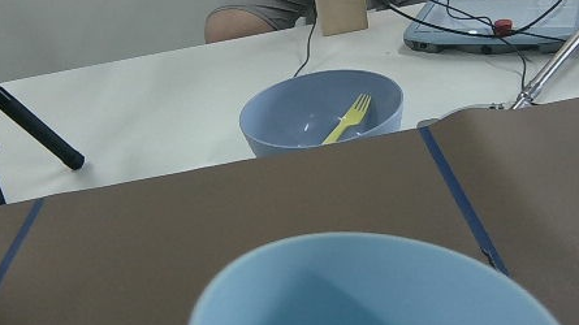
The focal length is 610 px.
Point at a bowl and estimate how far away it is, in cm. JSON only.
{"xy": [296, 112], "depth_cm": 78.1}
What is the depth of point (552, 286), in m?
0.406
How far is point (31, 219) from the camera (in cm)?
58.9
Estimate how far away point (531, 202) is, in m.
0.487
